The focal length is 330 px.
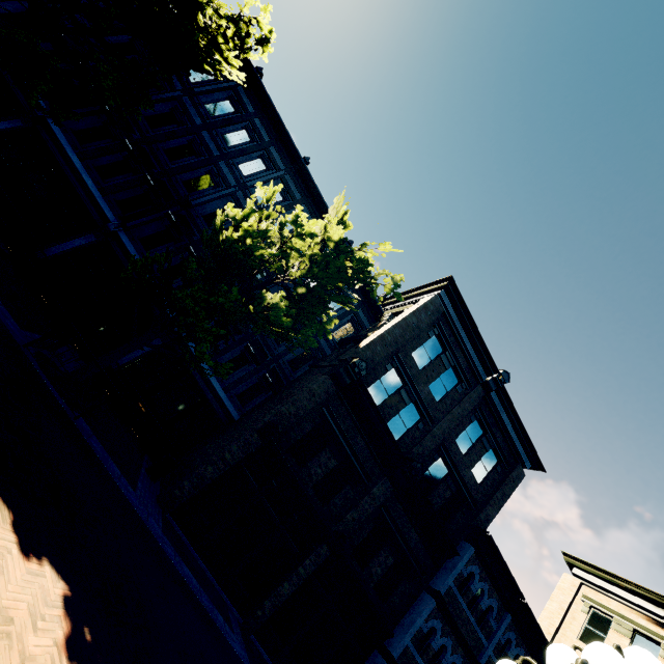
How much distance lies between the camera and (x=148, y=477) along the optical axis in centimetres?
1116

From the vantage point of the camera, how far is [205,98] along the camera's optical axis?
54.8 ft

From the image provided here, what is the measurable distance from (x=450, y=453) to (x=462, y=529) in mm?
3684

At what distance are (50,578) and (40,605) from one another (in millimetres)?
453

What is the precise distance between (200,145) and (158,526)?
16.1m

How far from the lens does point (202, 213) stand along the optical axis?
16.0 m

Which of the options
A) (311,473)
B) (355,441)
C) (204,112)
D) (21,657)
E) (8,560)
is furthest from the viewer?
(204,112)

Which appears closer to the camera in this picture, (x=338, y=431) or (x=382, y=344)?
(x=338, y=431)

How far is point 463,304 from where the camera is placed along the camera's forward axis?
16.5 m

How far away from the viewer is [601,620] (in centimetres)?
1692

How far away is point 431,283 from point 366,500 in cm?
1085

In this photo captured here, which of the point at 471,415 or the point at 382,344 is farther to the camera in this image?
the point at 471,415

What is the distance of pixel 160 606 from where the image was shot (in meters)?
6.41

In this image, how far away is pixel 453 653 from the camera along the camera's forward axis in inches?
547

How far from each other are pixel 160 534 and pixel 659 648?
73.3 ft

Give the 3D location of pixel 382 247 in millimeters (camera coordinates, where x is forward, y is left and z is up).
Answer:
(9680, -1467, 2465)

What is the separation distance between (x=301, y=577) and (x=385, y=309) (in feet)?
45.1

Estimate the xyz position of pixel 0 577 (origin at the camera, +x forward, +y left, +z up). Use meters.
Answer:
(3.36, 3.35, -2.48)

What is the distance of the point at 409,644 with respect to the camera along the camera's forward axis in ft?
42.4

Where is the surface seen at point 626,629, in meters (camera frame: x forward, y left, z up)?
(16.06, -14.23, -14.38)

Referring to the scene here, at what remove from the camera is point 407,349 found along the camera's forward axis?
1534cm

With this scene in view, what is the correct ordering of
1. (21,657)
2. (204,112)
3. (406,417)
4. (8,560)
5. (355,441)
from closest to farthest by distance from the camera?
1. (21,657)
2. (8,560)
3. (355,441)
4. (406,417)
5. (204,112)

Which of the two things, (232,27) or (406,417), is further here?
(406,417)
